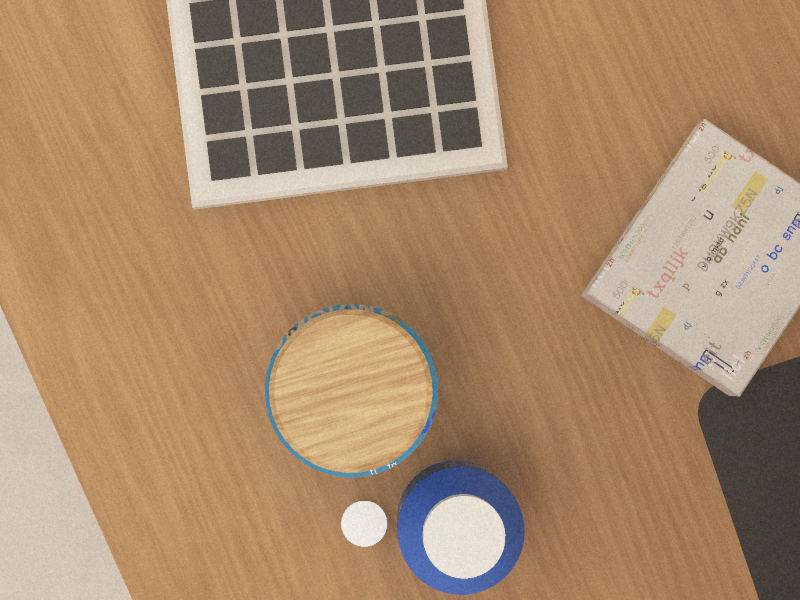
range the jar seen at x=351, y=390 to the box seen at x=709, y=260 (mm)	181
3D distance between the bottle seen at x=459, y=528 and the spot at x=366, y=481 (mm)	104
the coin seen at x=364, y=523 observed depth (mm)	849
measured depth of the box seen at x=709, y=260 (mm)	827
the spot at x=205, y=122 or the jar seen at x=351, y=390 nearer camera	jar seen at x=351, y=390
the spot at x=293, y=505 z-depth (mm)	851
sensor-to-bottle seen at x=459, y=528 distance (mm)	754
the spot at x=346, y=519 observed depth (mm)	849
